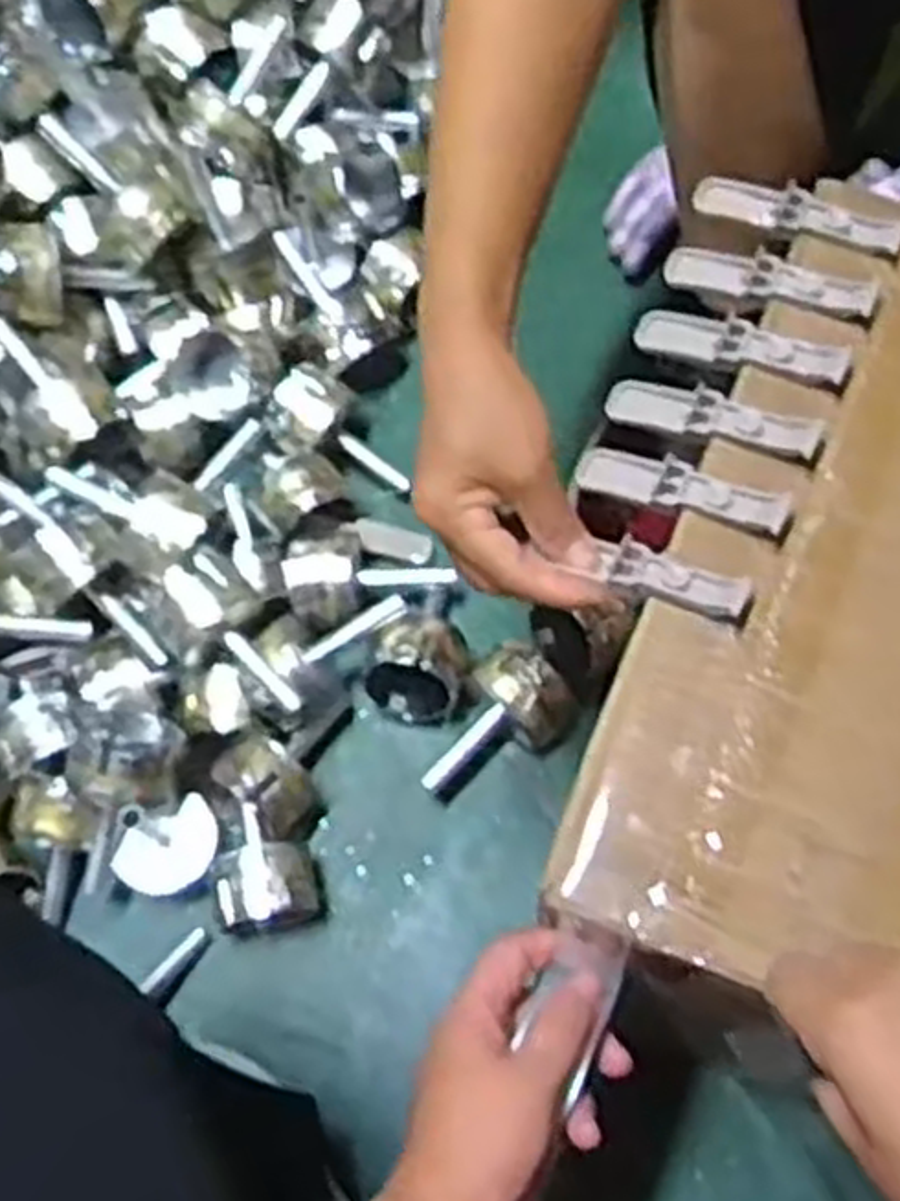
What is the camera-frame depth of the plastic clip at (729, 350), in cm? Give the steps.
Opposite edges: (635, 327), (851, 367)
Real size across the line of sight ~ 10.0 cm
Size in pixels = sqrt((851 - 635)**2 + (367 - 327)**2) = 220 px
Focal length ~ 1310 px
Depth = focal length * real size / size in pixels = 1310 * 10.0 / 220 = 59.5 cm
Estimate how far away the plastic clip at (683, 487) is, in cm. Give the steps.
Opposite edges: (578, 462), (792, 516)
Real size across the line of sight ~ 9.7 cm
Size in pixels = sqrt((792 - 578)**2 + (516 - 462)**2) = 221 px
Depth = focal length * real size / size in pixels = 1310 * 9.7 / 221 = 57.5 cm
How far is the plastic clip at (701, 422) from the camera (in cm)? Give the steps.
Opposite edges: (606, 397), (823, 442)
Real size across the line of sight ~ 9.9 cm
Size in pixels = sqrt((823 - 606)**2 + (442 - 397)**2) = 222 px
Depth = focal length * real size / size in pixels = 1310 * 9.9 / 222 = 58.4 cm
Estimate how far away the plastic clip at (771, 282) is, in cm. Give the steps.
Opposite edges: (663, 267), (879, 298)
Real size across the line of sight ~ 10.3 cm
Size in pixels = sqrt((879 - 663)**2 + (298 - 267)**2) = 218 px
Depth = focal length * real size / size in pixels = 1310 * 10.3 / 218 = 61.9 cm
